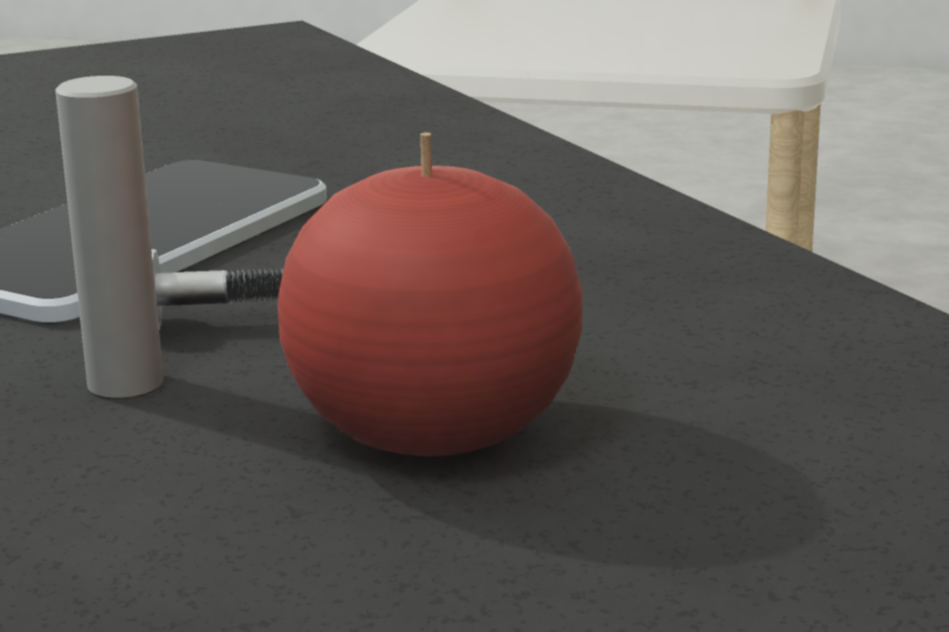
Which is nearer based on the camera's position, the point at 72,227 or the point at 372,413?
the point at 372,413

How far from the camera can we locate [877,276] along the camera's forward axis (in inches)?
91.59

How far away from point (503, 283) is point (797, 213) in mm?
1135

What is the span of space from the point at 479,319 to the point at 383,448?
0.046 metres

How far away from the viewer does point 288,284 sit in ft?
1.327

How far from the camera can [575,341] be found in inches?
16.09

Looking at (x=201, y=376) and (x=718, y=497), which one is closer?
(x=718, y=497)

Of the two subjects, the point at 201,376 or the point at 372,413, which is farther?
the point at 201,376

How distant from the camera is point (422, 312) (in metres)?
0.382

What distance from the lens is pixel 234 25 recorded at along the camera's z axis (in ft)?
12.460

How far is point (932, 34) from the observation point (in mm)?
3451

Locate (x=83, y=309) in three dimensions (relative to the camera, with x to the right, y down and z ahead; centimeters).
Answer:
(-10.3, -0.2, 45.1)

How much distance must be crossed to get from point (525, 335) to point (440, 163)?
11.18 inches

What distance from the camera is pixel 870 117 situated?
3.118m

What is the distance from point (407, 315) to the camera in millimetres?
382

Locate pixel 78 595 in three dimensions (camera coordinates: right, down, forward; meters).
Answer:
(-0.084, 0.059, 0.361)

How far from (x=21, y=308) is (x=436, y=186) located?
170 mm
